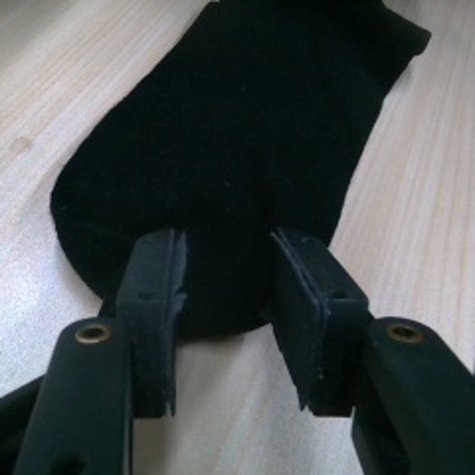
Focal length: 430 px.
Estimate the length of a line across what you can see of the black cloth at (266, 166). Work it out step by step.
Real span ≈ 7.3 cm
Endpoints: (152, 73), (335, 222)
Span in the image = √((335 − 152)² + (222 − 73)²) = 236 px
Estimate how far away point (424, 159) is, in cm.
16.5
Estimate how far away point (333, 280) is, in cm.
7.5
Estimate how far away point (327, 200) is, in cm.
12.4
